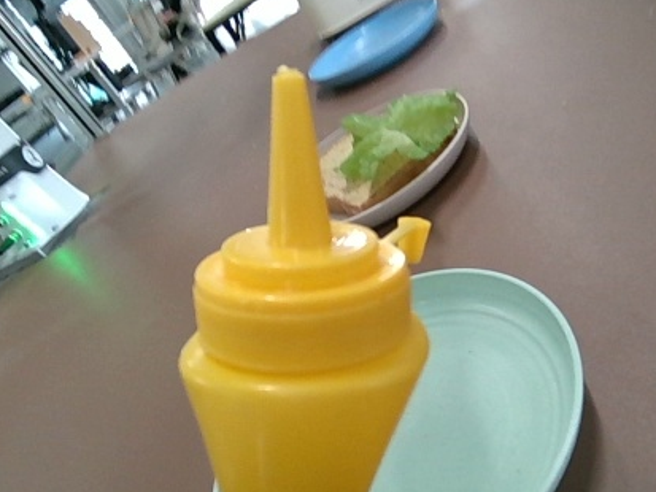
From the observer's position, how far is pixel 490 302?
0.326m

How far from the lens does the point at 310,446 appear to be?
0.090 m

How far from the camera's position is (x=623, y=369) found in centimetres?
26.6

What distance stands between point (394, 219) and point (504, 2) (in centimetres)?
41.8

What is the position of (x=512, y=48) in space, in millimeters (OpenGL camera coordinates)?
(188, 201, -631)

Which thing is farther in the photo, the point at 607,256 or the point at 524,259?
the point at 524,259

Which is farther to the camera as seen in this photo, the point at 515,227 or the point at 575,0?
the point at 575,0

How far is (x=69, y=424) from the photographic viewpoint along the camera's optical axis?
521 mm

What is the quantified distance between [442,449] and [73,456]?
0.327m

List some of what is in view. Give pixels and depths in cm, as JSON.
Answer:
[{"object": "yellow squeeze bottle", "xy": [299, 437], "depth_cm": 9.0}]

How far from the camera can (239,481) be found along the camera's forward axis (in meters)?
0.094

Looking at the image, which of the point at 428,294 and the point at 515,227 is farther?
the point at 515,227

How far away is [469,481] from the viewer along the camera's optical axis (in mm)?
257

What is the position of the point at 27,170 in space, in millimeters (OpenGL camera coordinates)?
(-487, 121, -1046)

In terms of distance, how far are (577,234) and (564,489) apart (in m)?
0.168

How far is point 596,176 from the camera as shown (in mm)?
388

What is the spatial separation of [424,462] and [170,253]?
493 mm

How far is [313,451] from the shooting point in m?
0.090
